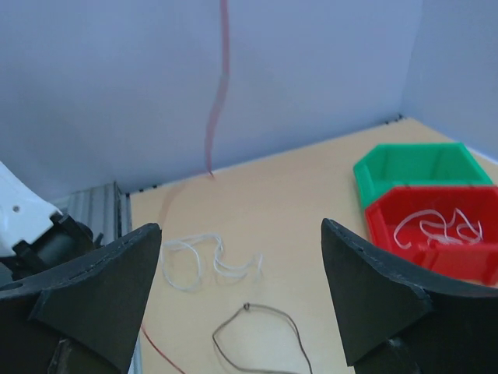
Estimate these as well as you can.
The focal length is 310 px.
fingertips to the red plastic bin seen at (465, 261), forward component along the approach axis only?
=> approx. 93 millimetres
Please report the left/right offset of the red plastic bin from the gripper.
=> 275 millimetres to the right
